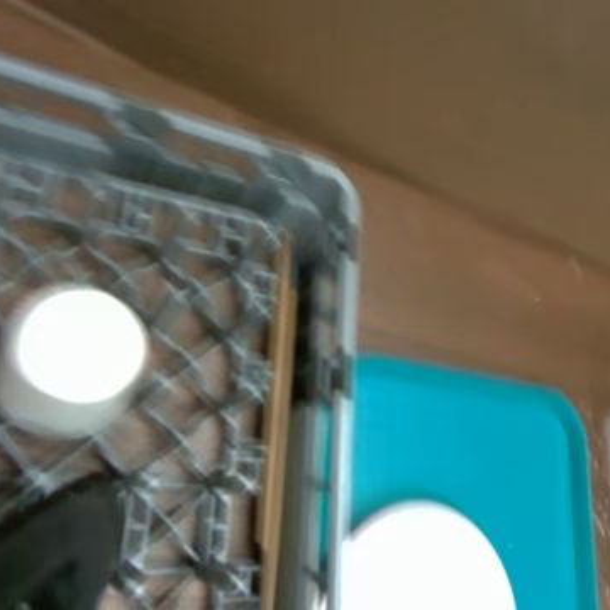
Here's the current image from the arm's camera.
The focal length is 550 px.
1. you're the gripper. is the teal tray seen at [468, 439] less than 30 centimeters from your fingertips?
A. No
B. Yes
A.
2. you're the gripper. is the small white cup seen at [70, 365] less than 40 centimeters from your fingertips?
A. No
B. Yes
B.
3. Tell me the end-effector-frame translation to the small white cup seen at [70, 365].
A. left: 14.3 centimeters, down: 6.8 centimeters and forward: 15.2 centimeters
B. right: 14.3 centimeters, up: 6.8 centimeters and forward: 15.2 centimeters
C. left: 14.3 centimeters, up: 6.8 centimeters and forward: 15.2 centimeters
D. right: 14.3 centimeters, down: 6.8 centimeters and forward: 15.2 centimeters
A.
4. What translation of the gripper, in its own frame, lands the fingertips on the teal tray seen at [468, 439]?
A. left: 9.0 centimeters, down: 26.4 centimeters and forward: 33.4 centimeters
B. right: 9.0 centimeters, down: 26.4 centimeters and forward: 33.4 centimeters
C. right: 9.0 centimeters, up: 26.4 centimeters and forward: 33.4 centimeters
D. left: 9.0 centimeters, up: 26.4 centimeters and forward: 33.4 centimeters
B.
